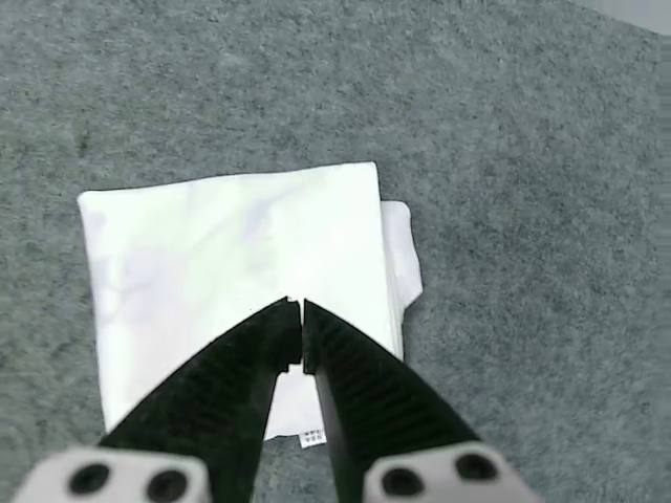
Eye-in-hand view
* **point (630, 328) vs the folded white shirt seen at (211, 253) nearer:** The folded white shirt seen at (211, 253)
* **which nearer point (626, 176) or point (121, 301):** Point (121, 301)
* **point (606, 243) observed depth:** 32.3 cm
* **depth to point (103, 342):** 23.3 cm
